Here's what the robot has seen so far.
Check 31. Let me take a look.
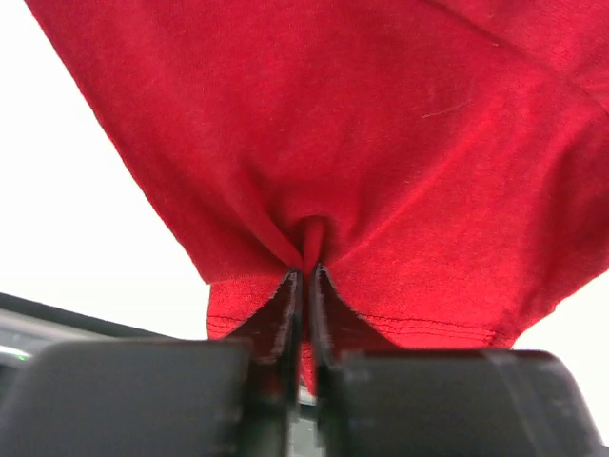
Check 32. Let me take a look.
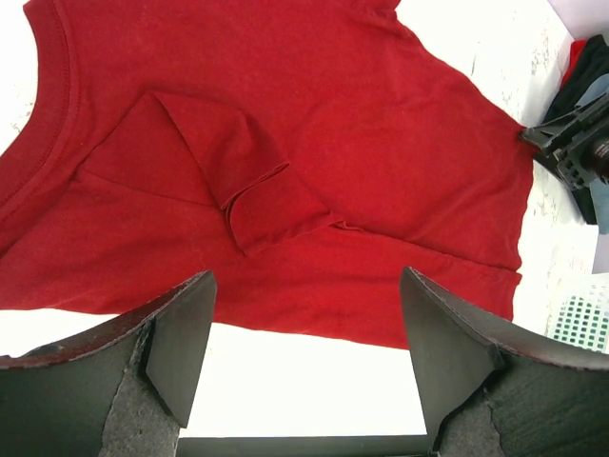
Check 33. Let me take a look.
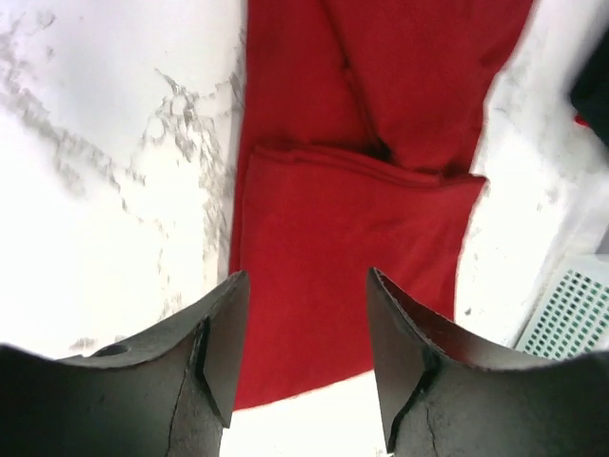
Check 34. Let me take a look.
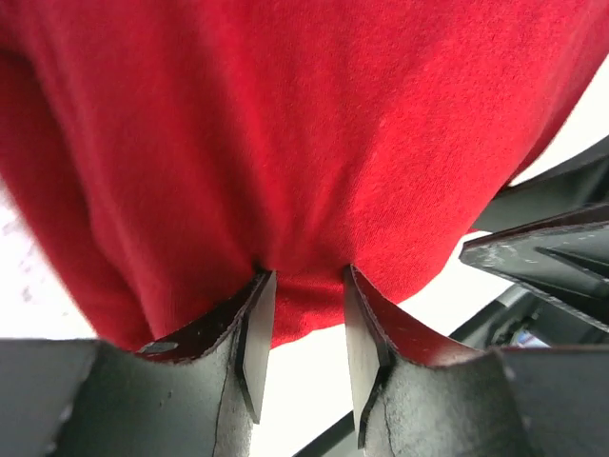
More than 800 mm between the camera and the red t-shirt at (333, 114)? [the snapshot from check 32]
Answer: No
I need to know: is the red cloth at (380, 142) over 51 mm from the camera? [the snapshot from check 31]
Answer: Yes
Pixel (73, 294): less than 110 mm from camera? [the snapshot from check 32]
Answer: No
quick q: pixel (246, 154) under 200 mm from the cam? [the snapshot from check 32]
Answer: No
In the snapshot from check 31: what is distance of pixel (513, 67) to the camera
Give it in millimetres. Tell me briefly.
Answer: 114 mm.
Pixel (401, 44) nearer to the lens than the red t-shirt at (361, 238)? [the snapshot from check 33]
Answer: Yes
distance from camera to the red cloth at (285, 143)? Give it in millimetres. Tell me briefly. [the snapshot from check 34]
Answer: It's roughly 119 mm from the lens.
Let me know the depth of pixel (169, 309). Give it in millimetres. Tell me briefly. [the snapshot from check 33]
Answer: It's 225 mm away.
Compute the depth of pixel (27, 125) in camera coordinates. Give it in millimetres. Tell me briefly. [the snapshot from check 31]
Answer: Close to 115 mm.
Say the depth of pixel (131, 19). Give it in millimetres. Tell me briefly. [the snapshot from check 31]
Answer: Depth: 101 mm.
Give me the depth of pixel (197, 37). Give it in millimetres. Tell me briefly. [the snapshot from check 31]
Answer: Maybe 104 mm.
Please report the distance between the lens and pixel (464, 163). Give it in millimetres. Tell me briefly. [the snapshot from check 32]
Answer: About 492 mm.
